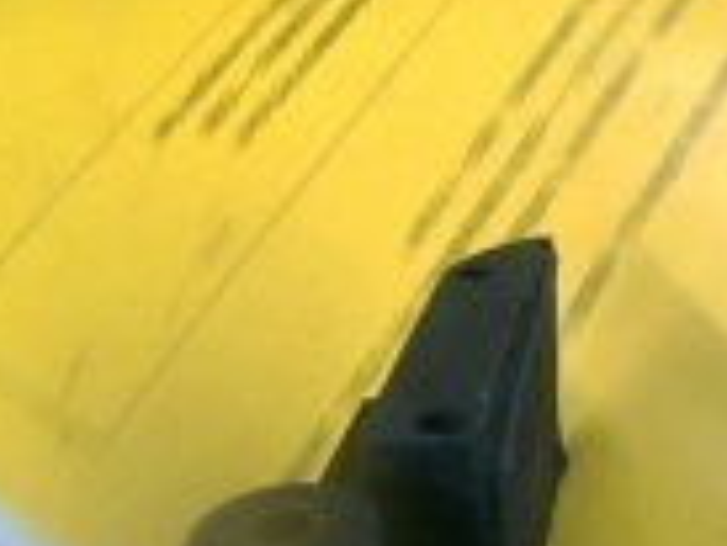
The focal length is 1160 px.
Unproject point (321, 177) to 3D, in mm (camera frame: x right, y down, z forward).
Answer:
(-4, -12, 149)

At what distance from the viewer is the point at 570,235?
129 millimetres

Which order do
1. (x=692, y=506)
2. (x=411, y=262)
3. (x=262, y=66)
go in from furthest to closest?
(x=262, y=66), (x=411, y=262), (x=692, y=506)

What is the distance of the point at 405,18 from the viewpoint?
157 mm

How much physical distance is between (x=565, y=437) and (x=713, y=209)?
3.0 centimetres

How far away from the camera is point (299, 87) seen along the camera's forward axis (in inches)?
6.24

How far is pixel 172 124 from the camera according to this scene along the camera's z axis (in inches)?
6.48

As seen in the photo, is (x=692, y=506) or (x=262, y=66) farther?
(x=262, y=66)

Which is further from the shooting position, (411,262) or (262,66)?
(262,66)

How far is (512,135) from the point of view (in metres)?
0.14

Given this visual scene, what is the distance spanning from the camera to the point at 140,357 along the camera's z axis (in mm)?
146

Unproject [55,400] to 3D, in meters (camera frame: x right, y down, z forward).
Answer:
(-0.034, 0.015, 0.148)

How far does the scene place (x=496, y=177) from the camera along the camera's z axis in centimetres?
13.8

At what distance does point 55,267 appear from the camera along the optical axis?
0.16 m

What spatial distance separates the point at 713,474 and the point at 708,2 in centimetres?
6.2

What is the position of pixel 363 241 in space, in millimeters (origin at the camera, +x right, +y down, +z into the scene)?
(1, -4, 141)

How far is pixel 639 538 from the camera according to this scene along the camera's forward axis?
10.8 centimetres

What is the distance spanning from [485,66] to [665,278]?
0.04 meters

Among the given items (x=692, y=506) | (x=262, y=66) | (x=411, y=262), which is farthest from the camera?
(x=262, y=66)

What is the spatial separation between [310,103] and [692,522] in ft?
0.25

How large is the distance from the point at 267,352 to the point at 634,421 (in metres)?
0.04
